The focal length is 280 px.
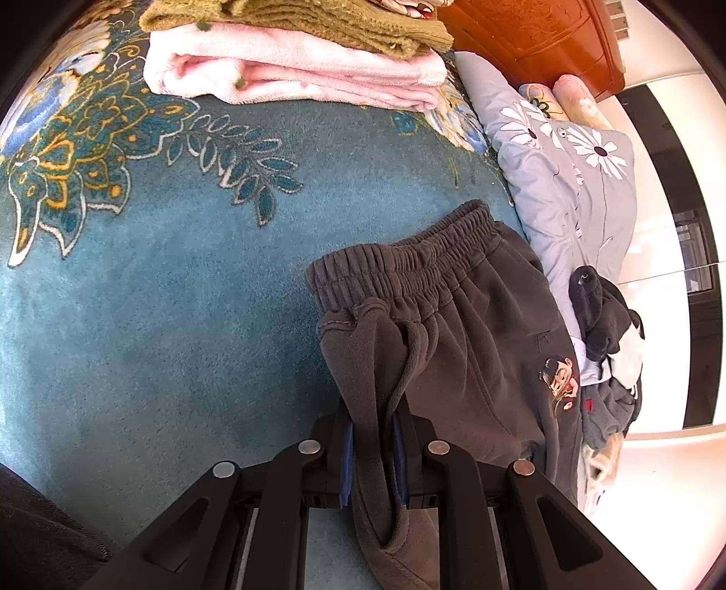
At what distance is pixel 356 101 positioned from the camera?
0.695 ft

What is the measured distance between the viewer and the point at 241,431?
127mm

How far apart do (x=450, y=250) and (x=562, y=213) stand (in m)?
0.352

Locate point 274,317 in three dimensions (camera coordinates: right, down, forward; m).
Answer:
(-0.051, -0.001, 0.148)

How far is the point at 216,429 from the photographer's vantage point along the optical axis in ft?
0.391

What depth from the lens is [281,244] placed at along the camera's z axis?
15.6 cm

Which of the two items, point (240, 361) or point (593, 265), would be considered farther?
point (593, 265)

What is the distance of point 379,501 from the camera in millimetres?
104

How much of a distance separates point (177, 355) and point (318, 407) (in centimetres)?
8.4

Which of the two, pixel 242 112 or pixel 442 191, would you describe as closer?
pixel 242 112

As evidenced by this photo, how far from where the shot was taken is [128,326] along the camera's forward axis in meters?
0.100

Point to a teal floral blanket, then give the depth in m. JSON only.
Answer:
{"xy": [159, 296], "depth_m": 0.111}

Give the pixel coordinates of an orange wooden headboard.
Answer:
(536,31)

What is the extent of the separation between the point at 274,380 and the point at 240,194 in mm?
111

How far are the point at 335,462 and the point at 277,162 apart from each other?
7.06 inches

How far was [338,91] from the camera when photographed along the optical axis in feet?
0.623

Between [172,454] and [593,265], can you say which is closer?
[172,454]

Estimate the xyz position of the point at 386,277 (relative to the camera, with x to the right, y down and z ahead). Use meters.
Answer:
(0.010, -0.022, 0.150)

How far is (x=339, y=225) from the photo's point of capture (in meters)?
0.183

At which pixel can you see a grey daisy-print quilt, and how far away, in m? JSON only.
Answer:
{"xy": [571, 181], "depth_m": 0.460}
